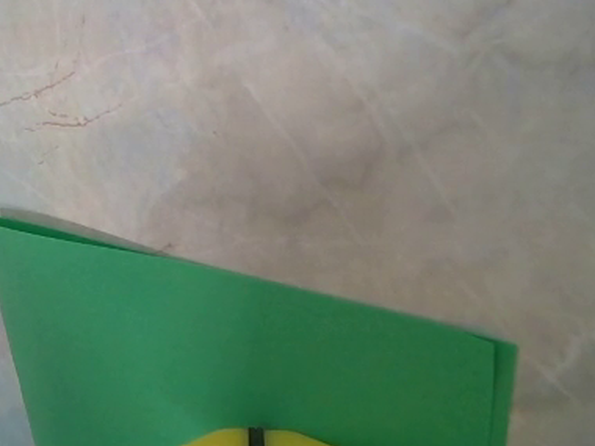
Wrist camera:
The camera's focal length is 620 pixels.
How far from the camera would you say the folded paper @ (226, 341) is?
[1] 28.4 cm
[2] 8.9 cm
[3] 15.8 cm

2

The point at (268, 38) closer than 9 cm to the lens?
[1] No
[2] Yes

2

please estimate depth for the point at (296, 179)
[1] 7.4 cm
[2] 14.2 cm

1

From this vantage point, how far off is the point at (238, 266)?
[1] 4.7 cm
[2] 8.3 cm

2

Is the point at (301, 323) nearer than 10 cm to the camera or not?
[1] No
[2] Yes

2

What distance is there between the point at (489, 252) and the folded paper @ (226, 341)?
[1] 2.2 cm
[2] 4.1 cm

2

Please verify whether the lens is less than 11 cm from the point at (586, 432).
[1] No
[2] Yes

2

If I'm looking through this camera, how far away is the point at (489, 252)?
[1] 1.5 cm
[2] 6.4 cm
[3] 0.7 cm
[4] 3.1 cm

2

